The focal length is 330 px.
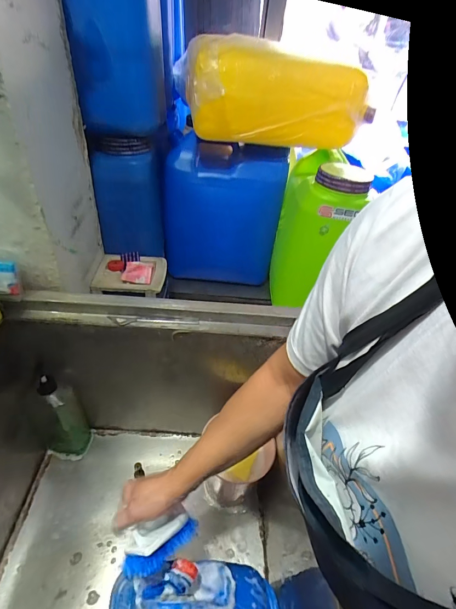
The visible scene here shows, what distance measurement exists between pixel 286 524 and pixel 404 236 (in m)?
0.741

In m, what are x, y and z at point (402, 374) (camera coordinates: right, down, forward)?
(0.115, 0.046, 0.218)

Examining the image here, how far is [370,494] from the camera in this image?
0.783ft

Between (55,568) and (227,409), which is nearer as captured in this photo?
(227,409)

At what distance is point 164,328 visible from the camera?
2.005 feet

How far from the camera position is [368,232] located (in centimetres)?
25.9

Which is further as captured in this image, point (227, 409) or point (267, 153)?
point (267, 153)

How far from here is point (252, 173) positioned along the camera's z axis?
88.5 centimetres

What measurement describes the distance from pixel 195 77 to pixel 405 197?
1.986 feet

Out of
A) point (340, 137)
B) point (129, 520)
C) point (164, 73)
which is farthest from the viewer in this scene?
point (164, 73)

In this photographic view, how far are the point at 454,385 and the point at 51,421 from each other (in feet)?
2.488

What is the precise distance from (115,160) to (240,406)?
0.652 meters

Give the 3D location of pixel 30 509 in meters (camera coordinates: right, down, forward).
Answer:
(-0.424, 0.442, 0.709)

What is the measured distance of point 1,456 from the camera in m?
0.775

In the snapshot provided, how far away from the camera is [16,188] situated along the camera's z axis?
0.505 m

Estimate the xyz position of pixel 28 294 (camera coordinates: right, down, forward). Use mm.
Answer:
(-363, -17, 601)

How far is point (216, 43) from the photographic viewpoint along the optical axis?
0.668 meters

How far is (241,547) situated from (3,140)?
2.778ft

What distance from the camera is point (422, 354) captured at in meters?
0.205

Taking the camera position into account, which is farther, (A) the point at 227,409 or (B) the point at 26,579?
(B) the point at 26,579

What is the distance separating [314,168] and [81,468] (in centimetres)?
100.4

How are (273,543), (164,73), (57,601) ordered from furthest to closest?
(164,73) > (273,543) > (57,601)

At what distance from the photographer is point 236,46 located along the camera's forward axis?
661mm
